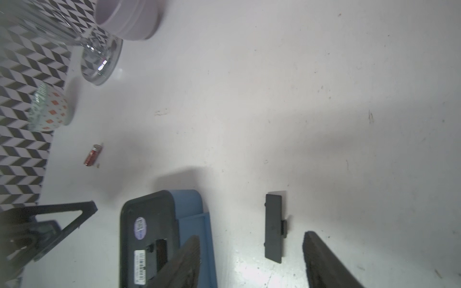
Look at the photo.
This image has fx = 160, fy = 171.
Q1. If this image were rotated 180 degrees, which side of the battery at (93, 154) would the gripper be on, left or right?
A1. left

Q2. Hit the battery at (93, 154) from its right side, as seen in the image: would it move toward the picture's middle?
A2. no

